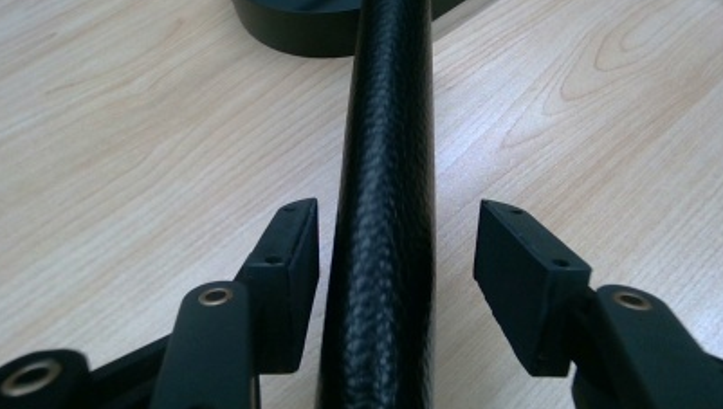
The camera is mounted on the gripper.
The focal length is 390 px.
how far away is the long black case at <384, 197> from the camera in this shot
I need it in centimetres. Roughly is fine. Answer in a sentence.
The distance from the camera to the long black case at <384, 197> is 9 cm.
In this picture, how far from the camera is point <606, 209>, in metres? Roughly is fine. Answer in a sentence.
Point <606, 209> lies at roughly 0.17 m from the camera.
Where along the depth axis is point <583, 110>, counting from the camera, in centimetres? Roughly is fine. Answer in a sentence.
The distance from the camera to point <583, 110> is 20 cm.
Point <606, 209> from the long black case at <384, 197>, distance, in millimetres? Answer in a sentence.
The estimated distance from the long black case at <384, 197> to point <606, 209> is 134 mm.
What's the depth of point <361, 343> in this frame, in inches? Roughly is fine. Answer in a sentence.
The distance between the lens and point <361, 343> is 3 in.
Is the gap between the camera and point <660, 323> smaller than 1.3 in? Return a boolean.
false
